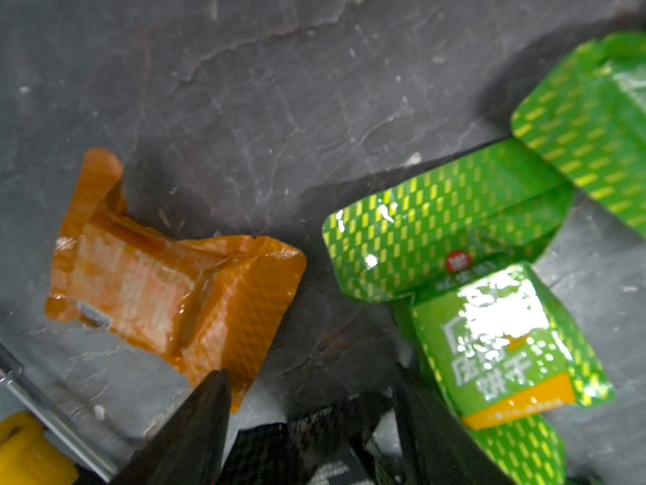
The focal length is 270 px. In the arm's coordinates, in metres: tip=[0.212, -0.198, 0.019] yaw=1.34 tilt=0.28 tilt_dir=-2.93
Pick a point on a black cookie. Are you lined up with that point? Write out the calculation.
Black cookie: at (314, 444)
Going straight down, the gripper lands at: (310, 367)
Offset right in the image ≈ 0.003 m
Offset up in the image ≈ -0.021 m
Image right, in the arm's axes = (cos(yaw), sin(yaw)) = (cos(1.34), sin(1.34)) = (0.229, 0.973)
Image up, in the arm's axes = (-sin(yaw), cos(yaw)) = (-0.973, 0.229)
Move = offset right × image right + offset up × image up = 0.003 × (0.229, 0.973) + (-0.021) × (-0.973, 0.229) = (0.021, -0.002) m
Target = tip + move = (0.212, -0.198) + (0.021, -0.002) = (0.233, -0.200) m
Length of the move = √(0.021² + (-0.002)²) = 0.021 m
Lined up (within 0.02 m)? 0.021 ≥ 0.02, so no
